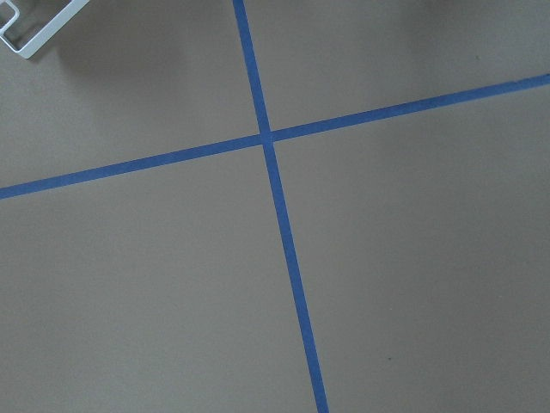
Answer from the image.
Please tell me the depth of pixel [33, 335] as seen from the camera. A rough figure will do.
Approximately 36 centimeters.
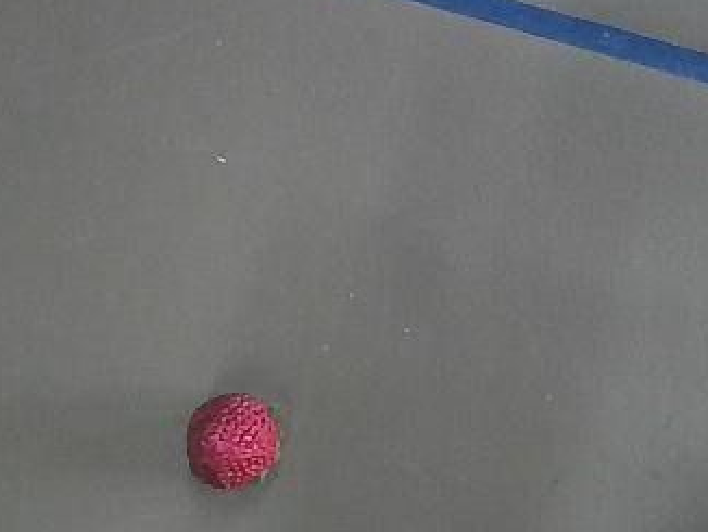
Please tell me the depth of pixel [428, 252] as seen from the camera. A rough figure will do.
Approximately 35 centimeters.
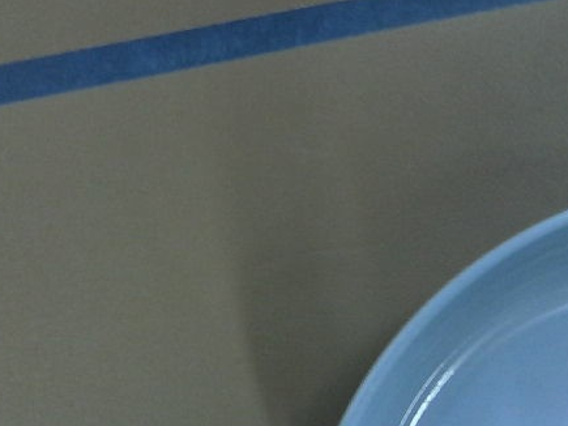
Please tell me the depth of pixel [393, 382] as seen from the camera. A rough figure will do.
Approximately 16 centimeters.
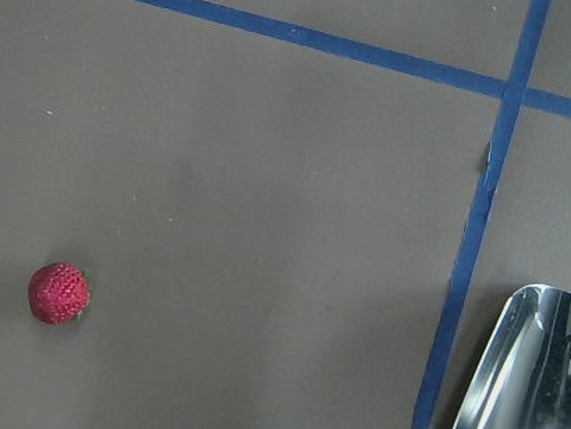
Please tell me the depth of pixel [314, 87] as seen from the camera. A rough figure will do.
Approximately 35 centimeters.
